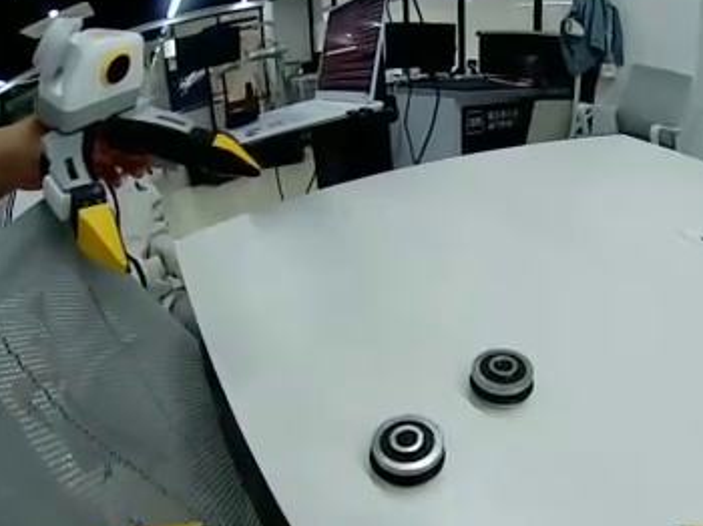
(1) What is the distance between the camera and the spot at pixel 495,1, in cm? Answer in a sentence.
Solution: Along the camera's viewing axis, the spot at pixel 495,1 is 331.9 cm out.
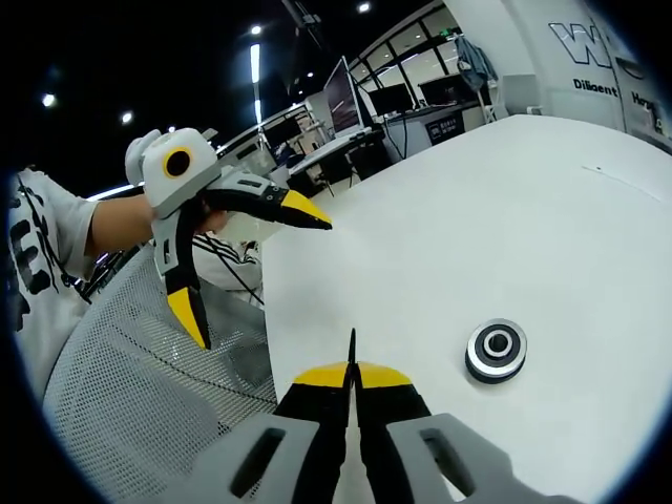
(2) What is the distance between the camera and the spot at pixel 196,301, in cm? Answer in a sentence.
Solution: Along the camera's viewing axis, the spot at pixel 196,301 is 13.7 cm out.
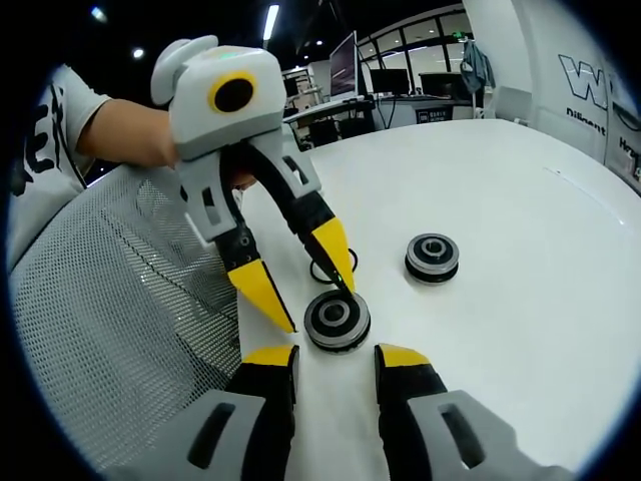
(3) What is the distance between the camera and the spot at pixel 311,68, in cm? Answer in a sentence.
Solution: Along the camera's viewing axis, the spot at pixel 311,68 is 378.6 cm out.
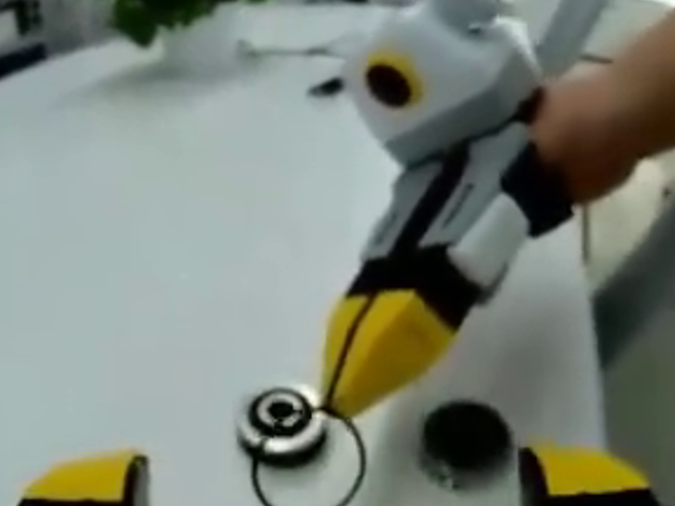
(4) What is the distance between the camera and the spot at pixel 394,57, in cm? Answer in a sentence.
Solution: Along the camera's viewing axis, the spot at pixel 394,57 is 20.0 cm out.
